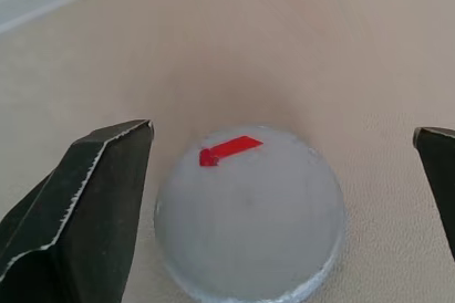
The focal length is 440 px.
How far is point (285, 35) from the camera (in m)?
0.158
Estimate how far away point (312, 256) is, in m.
0.096
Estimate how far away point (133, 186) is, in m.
0.087
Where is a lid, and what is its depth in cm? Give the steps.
Location: (249, 218)
Edge pixels: (182, 289), (317, 154)
Apparent size = √((317 − 182)² + (289 − 154)²) = 191 px
Actual size ≈ 4.5 cm
Distance = focal length × actual size / apparent size = 440 × 4.5 / 191 = 10.4 cm
